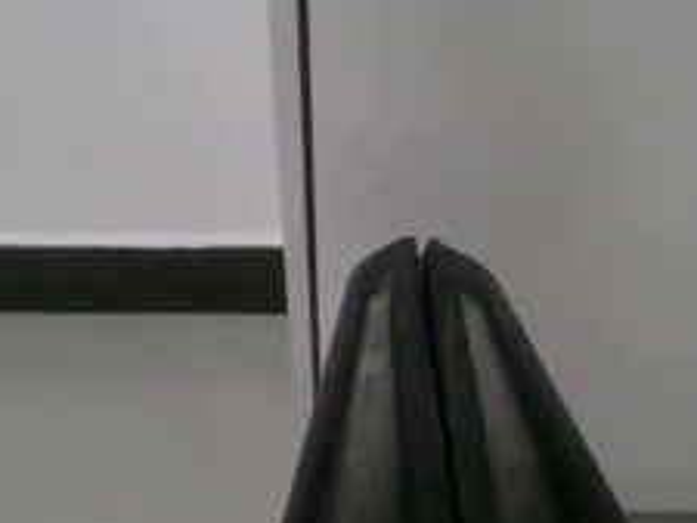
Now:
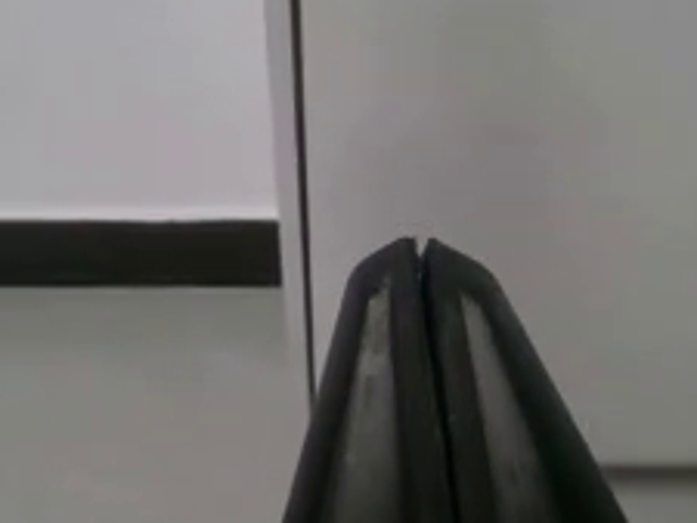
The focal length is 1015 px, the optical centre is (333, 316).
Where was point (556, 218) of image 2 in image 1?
[576, 274]
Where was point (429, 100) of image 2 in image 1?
[444, 155]
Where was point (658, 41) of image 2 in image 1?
[689, 97]
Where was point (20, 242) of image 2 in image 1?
[20, 270]
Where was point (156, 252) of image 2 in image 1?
[159, 280]
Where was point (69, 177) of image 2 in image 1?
[70, 204]
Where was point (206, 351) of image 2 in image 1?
[209, 382]
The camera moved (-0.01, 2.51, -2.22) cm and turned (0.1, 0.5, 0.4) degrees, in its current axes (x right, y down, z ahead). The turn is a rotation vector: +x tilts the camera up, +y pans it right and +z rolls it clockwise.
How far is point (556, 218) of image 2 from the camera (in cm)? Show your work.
In image 1: (576, 274)
Lens distortion: small
With the camera's turn undone = (576, 274) rotated by (-0.1, -0.5, -0.4) degrees = (566, 274)
Disparity in y = 274 − 218 = 56 px
Pixels from centre = 274 − 316 = -42 px
Depth = (focal length × move down − pixels from centre × move ahead) / disparity = (1015 × 2.51 − (-42) × (-2.22)) / 56 = (2547.65 − 93.24) / 56 = 2454.41 / 56 = 43.8 cm
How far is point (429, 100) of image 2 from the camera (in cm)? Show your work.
In image 1: (444, 155)
Lens distortion: small
With the camera's turn undone = (444, 155) rotated by (-0.1, -0.5, -0.4) degrees = (434, 156)
Disparity in y = 156 − 100 = 56 px
Pixels from centre = 156 − 316 = -160 px
Depth = (focal length × move down − pixels from centre × move ahead) / disparity = (1015 × 2.51 − (-160) × (-2.22)) / 56 = (2547.65 − 355.2) / 56 = 2192.45 / 56 = 39.2 cm
